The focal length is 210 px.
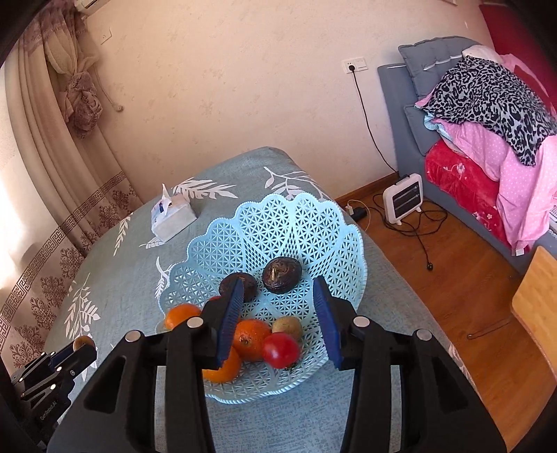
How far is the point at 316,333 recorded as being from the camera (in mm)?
159

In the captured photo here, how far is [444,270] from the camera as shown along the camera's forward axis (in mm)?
816

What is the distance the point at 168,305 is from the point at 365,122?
144.8cm

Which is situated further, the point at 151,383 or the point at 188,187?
the point at 188,187

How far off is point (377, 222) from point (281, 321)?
126.8 centimetres

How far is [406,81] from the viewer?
0.941m

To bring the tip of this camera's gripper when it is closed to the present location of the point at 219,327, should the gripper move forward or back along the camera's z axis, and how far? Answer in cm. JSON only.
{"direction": "back", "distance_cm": 5.3}

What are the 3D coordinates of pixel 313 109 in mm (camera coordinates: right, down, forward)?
(221, -698, 1110)

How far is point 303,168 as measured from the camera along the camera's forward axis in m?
1.295

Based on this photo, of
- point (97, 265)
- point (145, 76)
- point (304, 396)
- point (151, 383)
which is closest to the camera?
point (151, 383)

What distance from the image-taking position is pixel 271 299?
0.214 meters

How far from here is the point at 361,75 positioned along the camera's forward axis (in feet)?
3.343

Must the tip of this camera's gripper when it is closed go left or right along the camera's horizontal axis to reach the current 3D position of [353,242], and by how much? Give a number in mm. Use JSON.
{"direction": "right", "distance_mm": 61}

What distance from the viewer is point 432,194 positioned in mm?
1100

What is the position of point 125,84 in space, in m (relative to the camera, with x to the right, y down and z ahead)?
(-0.852, -0.817, 0.775)

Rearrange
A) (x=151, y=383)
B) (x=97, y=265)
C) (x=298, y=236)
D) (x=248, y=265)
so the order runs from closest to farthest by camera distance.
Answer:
(x=151, y=383) < (x=298, y=236) < (x=248, y=265) < (x=97, y=265)

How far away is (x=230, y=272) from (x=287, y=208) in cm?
10.6

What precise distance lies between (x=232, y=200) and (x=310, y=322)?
0.310 m

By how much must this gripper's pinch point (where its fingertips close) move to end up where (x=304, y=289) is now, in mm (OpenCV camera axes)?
(28, 25, 77)

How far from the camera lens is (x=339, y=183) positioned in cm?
140.3

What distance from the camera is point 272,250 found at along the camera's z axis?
0.257m

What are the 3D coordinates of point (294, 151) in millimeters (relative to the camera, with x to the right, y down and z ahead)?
(113, -460, 1230)

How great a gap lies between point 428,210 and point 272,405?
1.422 meters

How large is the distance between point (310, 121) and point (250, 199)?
0.976m

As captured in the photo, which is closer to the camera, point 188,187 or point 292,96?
point 188,187

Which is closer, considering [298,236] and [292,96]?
[298,236]

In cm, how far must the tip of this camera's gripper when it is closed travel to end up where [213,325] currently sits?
5.8
